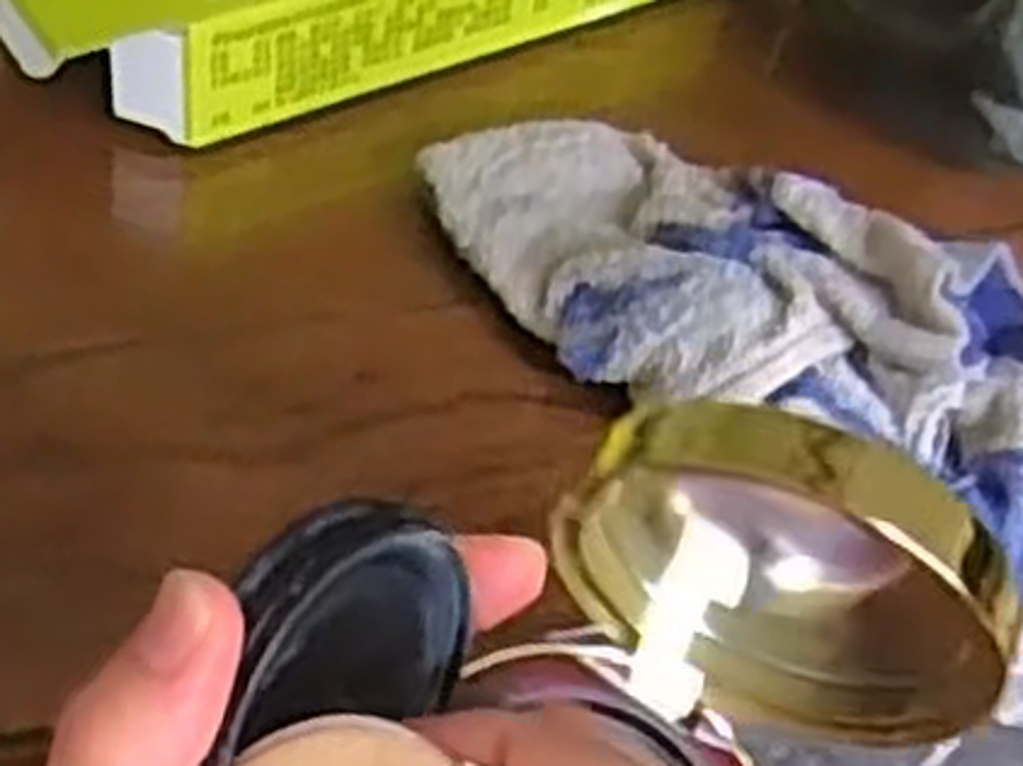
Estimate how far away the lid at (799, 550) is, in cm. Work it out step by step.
Edges: (562, 497), (1020, 651)
True size ≈ 8.3 cm
Size in the image = √((1020 − 562)² + (651 − 497)²) = 483 px
Focal length ≈ 1720 px
Distance = focal length × true size / size in the image = 1720 × 8.3 / 483 = 29.6 cm
